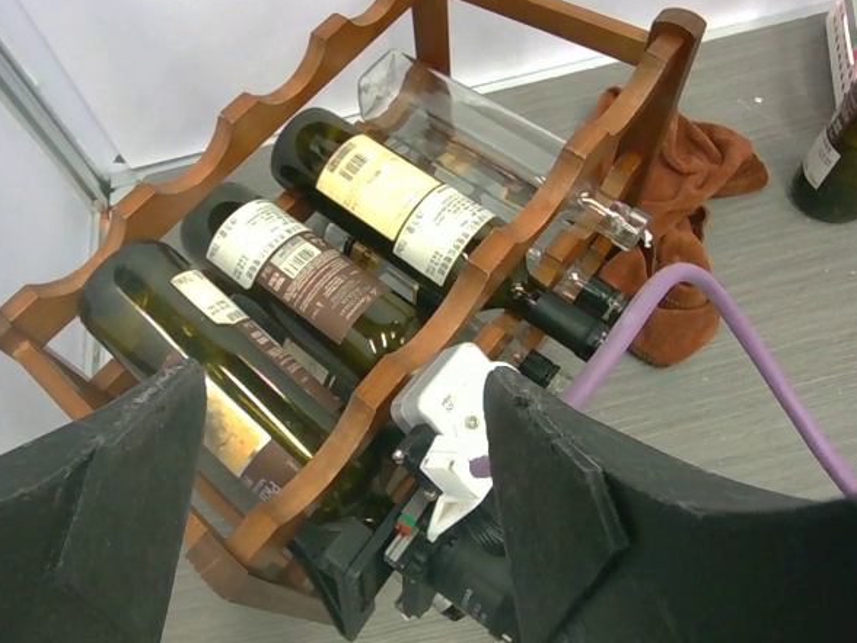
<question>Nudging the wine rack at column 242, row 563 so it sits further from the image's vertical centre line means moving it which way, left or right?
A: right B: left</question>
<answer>B</answer>
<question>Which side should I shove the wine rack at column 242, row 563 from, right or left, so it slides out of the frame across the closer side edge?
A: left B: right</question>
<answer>B</answer>
